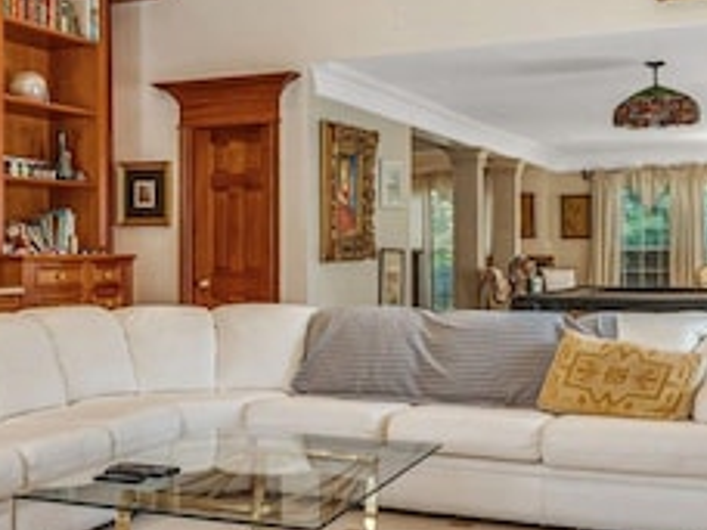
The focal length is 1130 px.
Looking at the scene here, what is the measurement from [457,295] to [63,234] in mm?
6812

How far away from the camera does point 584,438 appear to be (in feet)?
15.4

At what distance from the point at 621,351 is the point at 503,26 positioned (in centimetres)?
239

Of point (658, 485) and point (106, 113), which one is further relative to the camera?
point (106, 113)

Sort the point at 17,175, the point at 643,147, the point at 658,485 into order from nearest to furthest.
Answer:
1. the point at 658,485
2. the point at 17,175
3. the point at 643,147

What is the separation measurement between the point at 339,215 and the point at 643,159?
29.4 ft

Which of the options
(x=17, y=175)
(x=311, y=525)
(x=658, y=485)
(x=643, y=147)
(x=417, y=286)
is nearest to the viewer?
(x=311, y=525)

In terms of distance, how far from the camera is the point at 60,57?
721 centimetres

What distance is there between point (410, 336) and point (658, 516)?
1.44 m

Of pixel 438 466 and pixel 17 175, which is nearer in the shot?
pixel 438 466

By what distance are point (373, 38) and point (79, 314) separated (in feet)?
8.96

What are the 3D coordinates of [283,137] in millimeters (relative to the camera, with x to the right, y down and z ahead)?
(-464, -815, 7319)

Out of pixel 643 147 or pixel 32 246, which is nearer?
pixel 32 246

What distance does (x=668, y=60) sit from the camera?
311 inches

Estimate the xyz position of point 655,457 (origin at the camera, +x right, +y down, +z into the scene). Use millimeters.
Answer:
(1116, 733, 4613)

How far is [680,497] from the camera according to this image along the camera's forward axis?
182 inches

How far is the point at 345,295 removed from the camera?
8114mm

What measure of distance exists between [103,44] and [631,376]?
3.96 meters

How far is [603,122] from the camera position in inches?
468

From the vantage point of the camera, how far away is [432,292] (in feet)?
39.2

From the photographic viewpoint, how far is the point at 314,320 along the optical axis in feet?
19.3

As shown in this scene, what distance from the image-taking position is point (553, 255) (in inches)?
655

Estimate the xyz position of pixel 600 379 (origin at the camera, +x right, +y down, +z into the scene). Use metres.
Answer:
(1.00, 0.48, 5.02)
